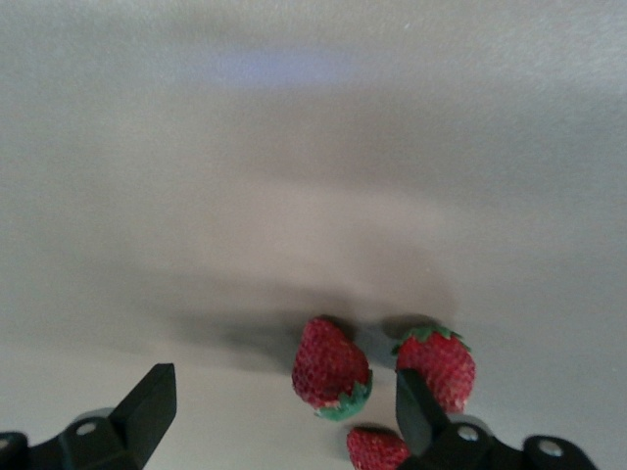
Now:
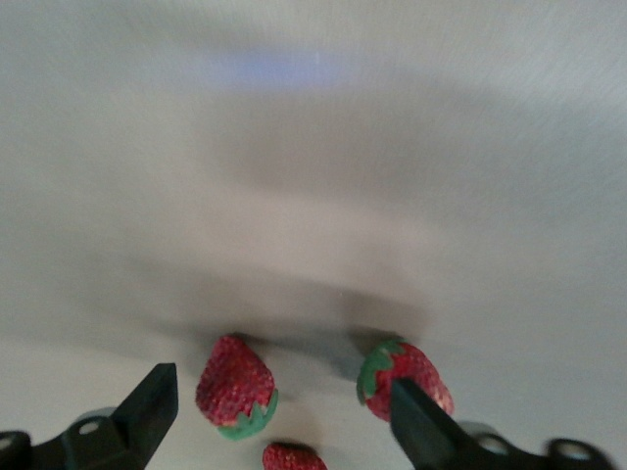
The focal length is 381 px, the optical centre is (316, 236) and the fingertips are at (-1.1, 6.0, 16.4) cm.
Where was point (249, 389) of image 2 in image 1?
[346, 369]
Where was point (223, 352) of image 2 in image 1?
[317, 334]
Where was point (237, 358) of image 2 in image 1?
[331, 340]
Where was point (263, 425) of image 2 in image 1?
[363, 405]
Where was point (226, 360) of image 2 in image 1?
[321, 342]
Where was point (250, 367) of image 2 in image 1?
[344, 348]
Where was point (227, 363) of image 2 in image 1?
[322, 345]
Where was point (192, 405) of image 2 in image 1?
[286, 390]
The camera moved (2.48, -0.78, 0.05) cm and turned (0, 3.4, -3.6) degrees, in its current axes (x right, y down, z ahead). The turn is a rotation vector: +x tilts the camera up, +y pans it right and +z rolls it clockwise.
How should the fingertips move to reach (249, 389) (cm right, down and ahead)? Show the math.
In image 1: (346, 369)
Lens distortion: small
Corrected for the turn = (346, 369) rotated by (0, -3.4, 3.6) degrees = (315, 370)
Disparity in x = 315 - 249 = 66 px
Pixels from centre = 315 - 316 = -1 px
Depth = (focal length × move right - pixels from centre × move ahead) / disparity = (381 × 2.48 - (-1) × 0.05) / 66 = (944.88 - (-0.05)) / 66 = 944.93 / 66 = 14.3 cm
Right of the camera = (x - centre x) × depth / focal length = (249 - 316) × 14.3 / 381 = -2.5 cm
Down from the camera = (y - centre y) × depth / focal length = (389 - 236) × 14.3 / 381 = 5.7 cm
From the fingertips = (right, down, depth) - fingertips = (-2.5, 5.7, 14.3) - (-1.1, 6.0, 16.4) = (-1.4, -0.3, -2.1) cm
Between the fingers? yes
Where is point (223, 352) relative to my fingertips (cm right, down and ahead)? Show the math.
In image 1: (317, 334)
Lens distortion: small
Corrected for the turn = (317, 334) rotated by (0, -3.4, 3.6) degrees = (288, 333)
Disparity in x = 288 - 223 = 65 px
Pixels from centre = 288 - 316 = -28 px
Depth = (focal length × move right - pixels from centre × move ahead) / disparity = (381 × 2.48 - (-28) × 0.05) / 65 = (944.88 - (-1.4)) / 65 = 946.28 / 65 = 14.6 cm
Right of the camera = (x - centre x) × depth / focal length = (223 - 316) × 14.6 / 381 = -3.6 cm
Down from the camera = (y - centre y) × depth / focal length = (352 - 236) × 14.6 / 381 = 4.4 cm
From the fingertips = (right, down, depth) - fingertips = (-3.6, 4.4, 14.6) - (-1.1, 6.0, 16.4) = (-2.5, -1.6, -1.8) cm
Between the fingers? maybe
